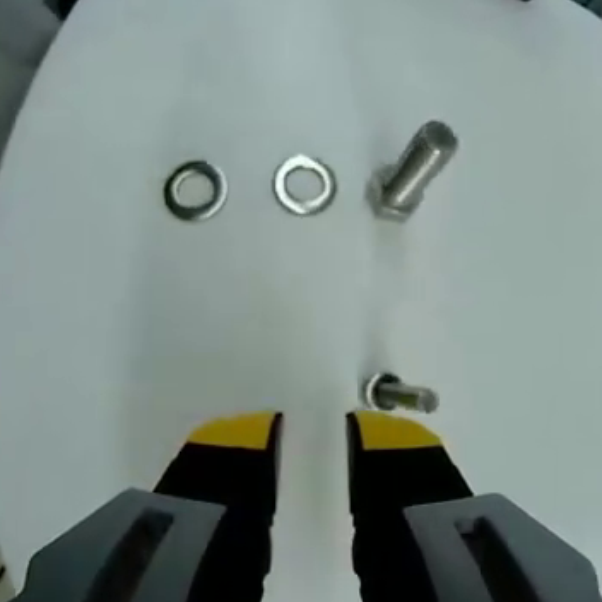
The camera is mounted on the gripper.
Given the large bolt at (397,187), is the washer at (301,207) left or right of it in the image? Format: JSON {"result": "left"}
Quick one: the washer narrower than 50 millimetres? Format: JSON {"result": true}
